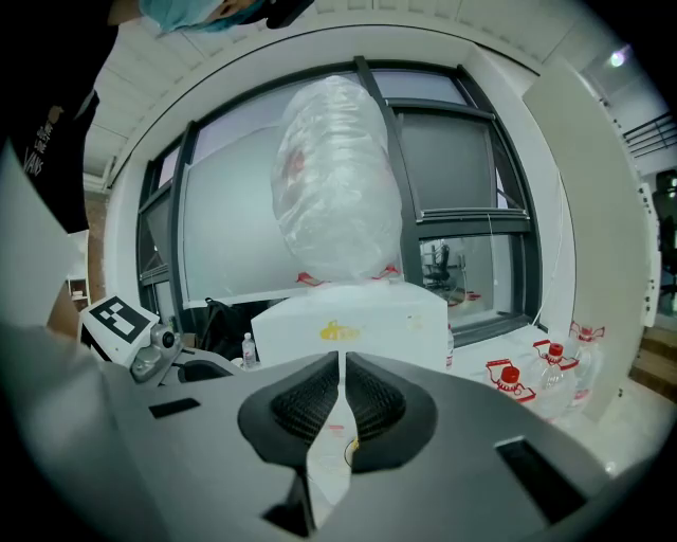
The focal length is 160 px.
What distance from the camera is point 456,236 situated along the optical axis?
774 mm

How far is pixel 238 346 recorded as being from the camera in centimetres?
83.7

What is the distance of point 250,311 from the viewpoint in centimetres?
103.0

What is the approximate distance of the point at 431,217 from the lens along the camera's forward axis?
2.481 ft

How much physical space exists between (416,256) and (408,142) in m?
0.75

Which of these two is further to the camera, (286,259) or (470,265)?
(470,265)

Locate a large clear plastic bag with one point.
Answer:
(336,179)

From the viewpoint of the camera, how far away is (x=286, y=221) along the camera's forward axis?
247mm

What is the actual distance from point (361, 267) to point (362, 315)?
78mm

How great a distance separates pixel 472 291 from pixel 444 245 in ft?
2.05

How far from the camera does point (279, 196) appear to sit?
0.26 metres

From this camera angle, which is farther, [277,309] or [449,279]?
[449,279]

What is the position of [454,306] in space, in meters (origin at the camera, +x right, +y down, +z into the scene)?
(1.031, 0.305, 1.245)

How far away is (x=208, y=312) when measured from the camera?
801 mm

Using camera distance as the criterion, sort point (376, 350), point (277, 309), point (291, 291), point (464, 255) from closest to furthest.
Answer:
point (376, 350) → point (277, 309) → point (291, 291) → point (464, 255)

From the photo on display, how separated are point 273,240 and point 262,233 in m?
0.10

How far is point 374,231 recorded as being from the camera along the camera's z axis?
220mm

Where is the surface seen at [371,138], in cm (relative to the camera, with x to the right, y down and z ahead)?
(5.9, -25.3, 24.4)
